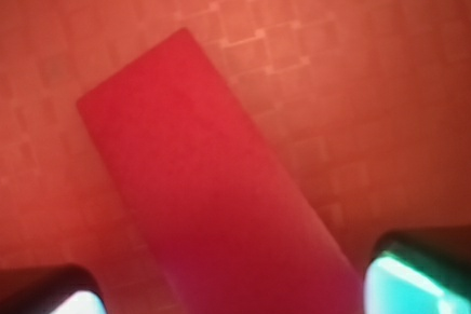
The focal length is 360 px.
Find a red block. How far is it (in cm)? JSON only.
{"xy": [263, 281], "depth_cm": 7.5}
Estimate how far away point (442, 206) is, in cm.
9.1
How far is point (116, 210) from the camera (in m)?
0.09
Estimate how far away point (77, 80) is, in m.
0.08
